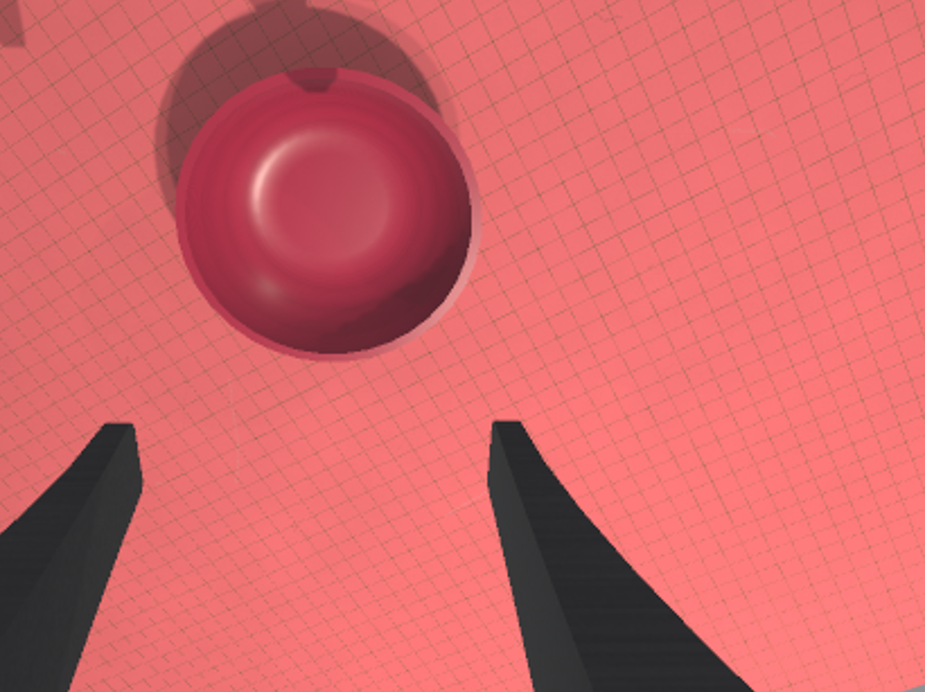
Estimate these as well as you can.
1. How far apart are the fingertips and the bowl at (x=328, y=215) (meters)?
about 0.117 m
